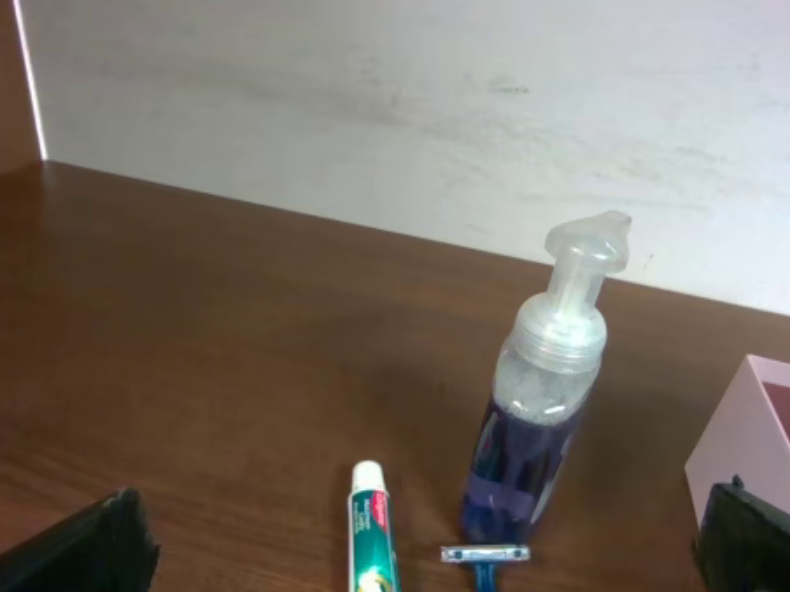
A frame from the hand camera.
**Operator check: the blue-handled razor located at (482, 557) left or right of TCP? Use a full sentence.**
The blue-handled razor located at (482, 557) is positioned to the gripper's right.

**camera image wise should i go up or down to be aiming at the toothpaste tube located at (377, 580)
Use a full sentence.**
For the jaws to point directly at the toothpaste tube located at (377, 580), the camera frame direction is down.

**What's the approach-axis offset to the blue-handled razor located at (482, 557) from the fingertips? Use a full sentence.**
The forward offset of the blue-handled razor located at (482, 557) from the gripper's fingertips along the approach axis is 13.3 centimetres.

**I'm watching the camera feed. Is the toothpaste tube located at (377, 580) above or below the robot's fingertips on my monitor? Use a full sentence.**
The toothpaste tube located at (377, 580) appears below the robot's fingertips in the picture.

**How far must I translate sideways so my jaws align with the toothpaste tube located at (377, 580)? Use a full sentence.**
The off-center distance of the toothpaste tube located at (377, 580) from the gripper centerline is 2.3 centimetres left.

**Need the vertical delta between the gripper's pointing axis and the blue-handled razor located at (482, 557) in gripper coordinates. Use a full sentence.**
The vertical component of the blue-handled razor located at (482, 557)'s offset from the gripper axis, in the wrist image, is 16.3 centimetres down.

